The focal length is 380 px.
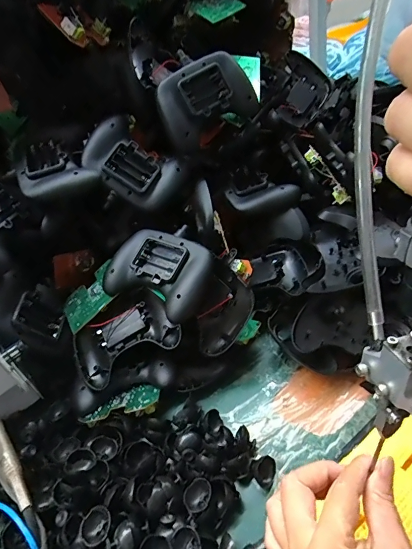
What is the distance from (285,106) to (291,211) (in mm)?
174

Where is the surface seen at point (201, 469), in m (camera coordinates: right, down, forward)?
(-0.005, 0.185, 0.360)

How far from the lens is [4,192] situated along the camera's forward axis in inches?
16.99

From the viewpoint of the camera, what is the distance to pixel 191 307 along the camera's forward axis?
382mm

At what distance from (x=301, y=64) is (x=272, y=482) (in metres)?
0.558

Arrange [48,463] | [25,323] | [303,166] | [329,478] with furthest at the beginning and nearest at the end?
[303,166] > [25,323] > [48,463] > [329,478]

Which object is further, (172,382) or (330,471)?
(172,382)

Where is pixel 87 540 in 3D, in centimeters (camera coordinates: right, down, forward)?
(-9.7, 21.8, 31.0)

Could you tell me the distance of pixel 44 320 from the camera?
443 millimetres

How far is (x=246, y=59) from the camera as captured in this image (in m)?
0.548

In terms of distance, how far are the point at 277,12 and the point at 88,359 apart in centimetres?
57.0

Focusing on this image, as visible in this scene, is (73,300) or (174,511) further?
(73,300)

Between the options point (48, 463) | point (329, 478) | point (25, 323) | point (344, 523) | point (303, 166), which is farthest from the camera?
point (303, 166)

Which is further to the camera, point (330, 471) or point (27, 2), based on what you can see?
point (27, 2)

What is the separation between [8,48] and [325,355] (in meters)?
0.496

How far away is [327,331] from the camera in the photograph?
0.427m

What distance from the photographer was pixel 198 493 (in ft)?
1.115

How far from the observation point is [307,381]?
0.427m

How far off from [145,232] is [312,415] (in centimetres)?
27.0

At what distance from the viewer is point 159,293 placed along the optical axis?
1.343 feet

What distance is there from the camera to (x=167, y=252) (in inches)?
16.53

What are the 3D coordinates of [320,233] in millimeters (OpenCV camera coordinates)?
(151, -54, 501)

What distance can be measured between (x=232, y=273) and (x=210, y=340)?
8.2cm
